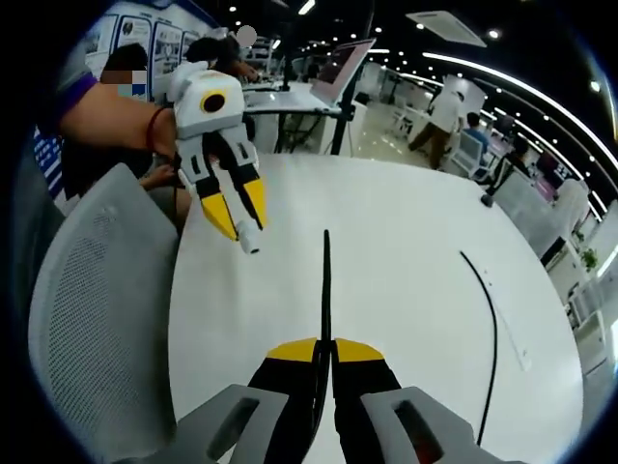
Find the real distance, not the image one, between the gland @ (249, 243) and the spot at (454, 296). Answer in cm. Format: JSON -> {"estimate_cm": 34.7}
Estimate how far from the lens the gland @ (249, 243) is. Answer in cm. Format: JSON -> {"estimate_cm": 17.1}
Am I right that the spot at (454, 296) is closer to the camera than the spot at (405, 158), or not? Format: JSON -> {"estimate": true}
